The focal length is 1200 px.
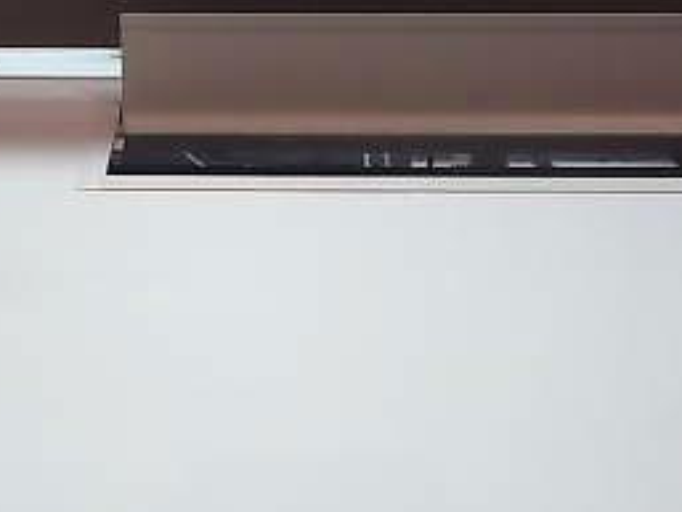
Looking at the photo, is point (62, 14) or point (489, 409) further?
point (62, 14)

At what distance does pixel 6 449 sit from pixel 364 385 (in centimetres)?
12.9

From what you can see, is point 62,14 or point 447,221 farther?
point 62,14

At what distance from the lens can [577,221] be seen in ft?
1.880

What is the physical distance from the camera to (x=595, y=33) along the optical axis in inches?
27.08

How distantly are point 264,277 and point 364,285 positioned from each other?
42 mm

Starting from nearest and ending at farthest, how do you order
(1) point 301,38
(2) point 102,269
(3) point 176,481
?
1. (3) point 176,481
2. (2) point 102,269
3. (1) point 301,38

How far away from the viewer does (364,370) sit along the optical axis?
449mm

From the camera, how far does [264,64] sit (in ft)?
2.198

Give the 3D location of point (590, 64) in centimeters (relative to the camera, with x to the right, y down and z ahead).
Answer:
(13.9, -10.7, 69.2)

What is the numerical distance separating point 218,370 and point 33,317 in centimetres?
8.3

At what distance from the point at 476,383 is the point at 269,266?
11.5 cm

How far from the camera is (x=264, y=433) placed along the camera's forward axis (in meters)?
0.409

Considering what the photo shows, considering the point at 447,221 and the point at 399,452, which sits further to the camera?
the point at 447,221

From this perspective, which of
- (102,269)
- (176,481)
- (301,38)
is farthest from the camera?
(301,38)

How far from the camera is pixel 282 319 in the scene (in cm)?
47.7

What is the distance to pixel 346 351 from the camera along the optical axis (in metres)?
0.460

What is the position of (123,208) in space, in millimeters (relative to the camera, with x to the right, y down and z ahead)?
(-103, -23, 563)

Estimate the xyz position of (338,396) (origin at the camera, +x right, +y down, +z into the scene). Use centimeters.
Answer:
(-0.1, 5.0, 43.2)

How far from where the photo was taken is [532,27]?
68.2cm

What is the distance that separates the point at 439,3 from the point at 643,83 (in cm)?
12.3

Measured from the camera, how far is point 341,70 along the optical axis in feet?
2.215

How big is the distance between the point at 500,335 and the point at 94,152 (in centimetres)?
25.3
